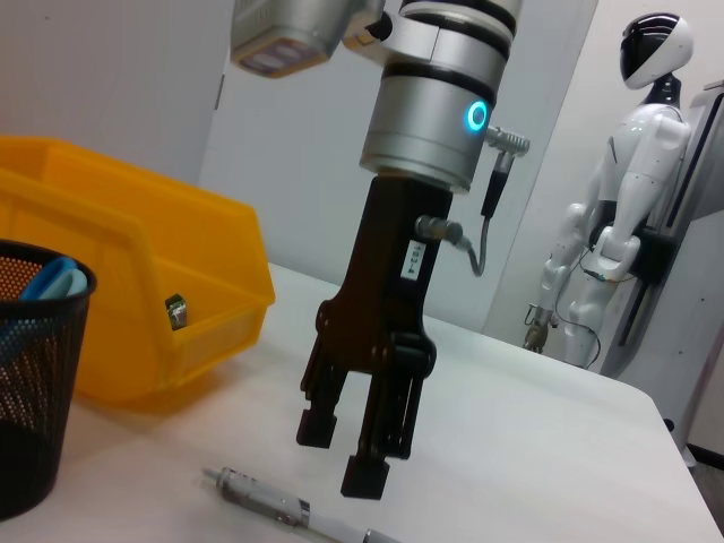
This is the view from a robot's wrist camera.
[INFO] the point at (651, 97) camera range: 1959 millimeters
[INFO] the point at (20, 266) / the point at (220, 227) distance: 186 millimeters
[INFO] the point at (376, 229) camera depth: 317 millimeters
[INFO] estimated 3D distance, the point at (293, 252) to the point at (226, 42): 264 millimeters
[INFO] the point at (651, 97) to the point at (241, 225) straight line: 1782 millimeters
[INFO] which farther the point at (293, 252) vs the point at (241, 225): The point at (293, 252)
